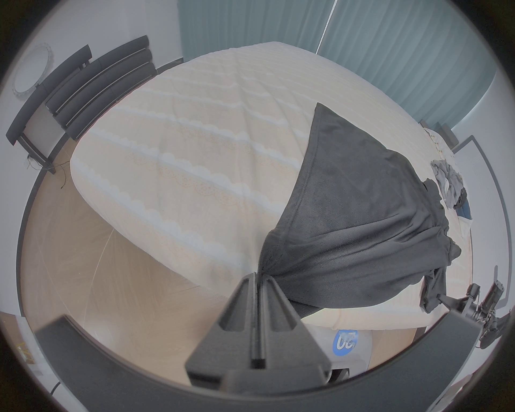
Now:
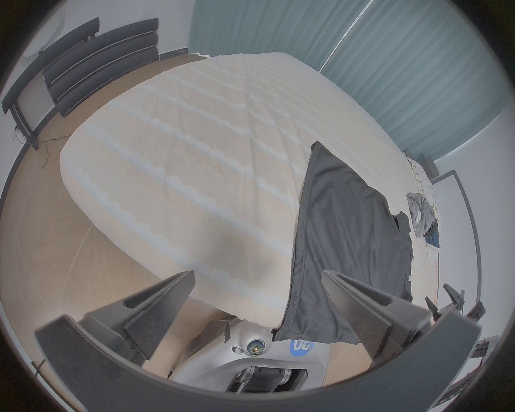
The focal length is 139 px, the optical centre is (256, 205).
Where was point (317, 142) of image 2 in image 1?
[318, 104]
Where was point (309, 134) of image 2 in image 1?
[309, 102]
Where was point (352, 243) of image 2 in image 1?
[378, 209]
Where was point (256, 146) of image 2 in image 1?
[250, 115]
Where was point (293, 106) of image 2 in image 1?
[288, 80]
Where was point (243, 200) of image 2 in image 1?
[239, 165]
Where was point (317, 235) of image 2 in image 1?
[334, 199]
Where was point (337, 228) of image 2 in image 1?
[357, 190]
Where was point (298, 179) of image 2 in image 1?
[302, 141]
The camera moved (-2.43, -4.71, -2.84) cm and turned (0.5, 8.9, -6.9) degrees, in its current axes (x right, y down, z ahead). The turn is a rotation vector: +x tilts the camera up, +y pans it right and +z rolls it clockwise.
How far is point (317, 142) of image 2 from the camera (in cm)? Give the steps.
Match in image 1: (318, 104)
Lens distortion: too large to triangulate
Estimated depth: about 29.7 cm
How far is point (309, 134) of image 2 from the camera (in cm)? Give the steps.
Match in image 1: (309, 102)
Lens distortion: too large to triangulate
Estimated depth: about 31.9 cm
